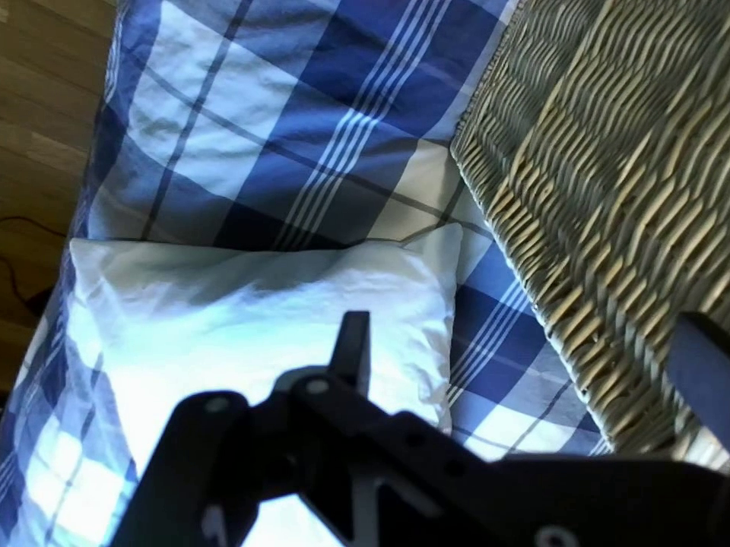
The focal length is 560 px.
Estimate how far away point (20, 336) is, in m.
1.415
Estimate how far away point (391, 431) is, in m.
0.094
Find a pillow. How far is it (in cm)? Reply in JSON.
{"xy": [197, 320], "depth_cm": 61.3}
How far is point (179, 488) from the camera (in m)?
0.087
